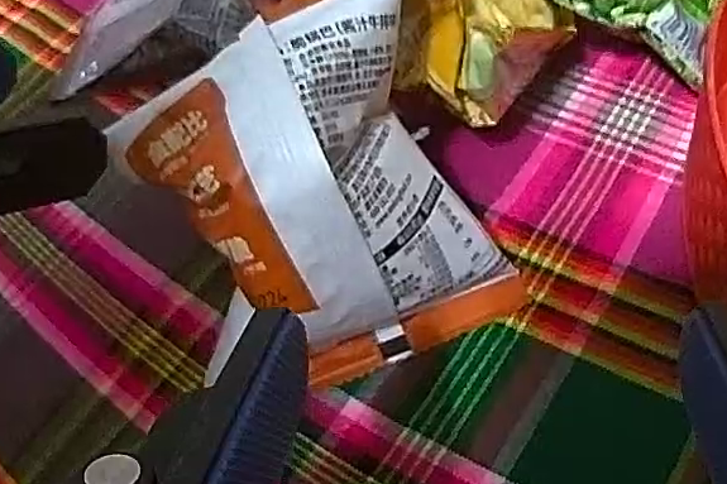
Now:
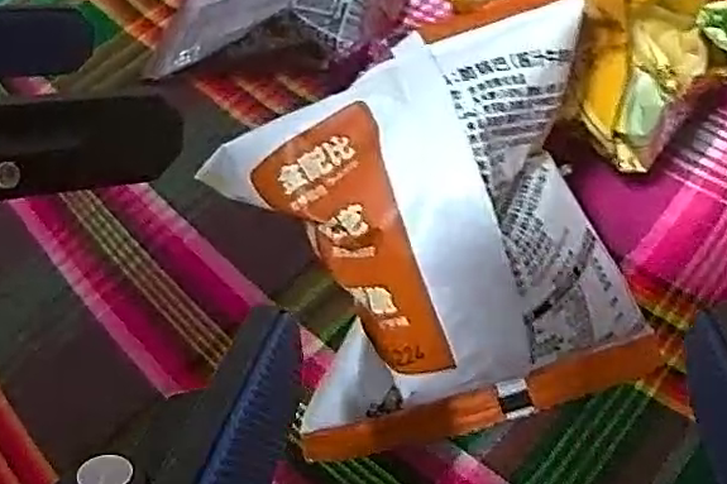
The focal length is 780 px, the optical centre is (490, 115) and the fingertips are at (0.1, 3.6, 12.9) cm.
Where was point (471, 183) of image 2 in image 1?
[305, 136]
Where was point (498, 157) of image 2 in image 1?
[330, 113]
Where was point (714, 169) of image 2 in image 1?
[573, 120]
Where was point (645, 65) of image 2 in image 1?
[482, 26]
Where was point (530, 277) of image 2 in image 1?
[373, 218]
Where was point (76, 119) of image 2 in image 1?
[12, 146]
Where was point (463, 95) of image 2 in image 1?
[294, 61]
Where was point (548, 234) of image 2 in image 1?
[388, 180]
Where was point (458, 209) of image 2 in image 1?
[296, 160]
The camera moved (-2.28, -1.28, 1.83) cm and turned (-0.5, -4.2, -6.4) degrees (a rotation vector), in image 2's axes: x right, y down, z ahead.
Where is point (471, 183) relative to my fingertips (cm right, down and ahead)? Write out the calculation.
In image 1: (305, 136)
Lens distortion: small
With the camera's turn undone = (305, 136) rotated by (0.5, 4.2, 6.4) degrees = (364, 112)
Shift in x = 364 - 471 = -107 px
Pixels from centre = 364 - 490 = -126 px
Depth = (focal length * move right - pixels from centre * move ahead) / shift = (780 * (-2.28) - (-126) * 1.83) / (-107) = (-1778.4 - (-230.58)) / (-107) = -1547.82 / (-107) = 14.5 cm
Right of the camera = (x - centre x) * depth / focal length = (471 - 490) * 14.5 / 780 = -0.4 cm
Down from the camera = (y - centre y) * depth / focal length = (183 - 115) * 14.5 / 780 = 1.3 cm
From the fingertips = (right, down, depth) - fingertips = (-0.4, 1.3, 14.5) - (0.1, 3.6, 12.9) = (-0.5, -2.3, 1.6) cm
Between the fingers? no
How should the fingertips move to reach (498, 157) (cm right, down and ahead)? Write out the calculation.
In image 1: (330, 113)
Lens distortion: small
With the camera's turn undone = (330, 113) rotated by (0.5, 4.2, 6.4) degrees = (390, 92)
Shift in x = 390 - 498 = -108 px
Pixels from centre = 390 - 490 = -100 px
Depth = (focal length * move right - pixels from centre * move ahead) / shift = (780 * (-2.28) - (-100) * 1.83) / (-108) = (-1778.4 - (-183)) / (-108) = -1595.4 / (-108) = 14.8 cm
Right of the camera = (x - centre x) * depth / focal length = (498 - 490) * 14.8 / 780 = 0.2 cm
Down from the camera = (y - centre y) * depth / focal length = (157 - 115) * 14.8 / 780 = 0.8 cm
From the fingertips = (right, down, depth) - fingertips = (0.2, 0.8, 14.8) - (0.1, 3.6, 12.9) = (0.1, -2.8, 1.9) cm
Between the fingers? no
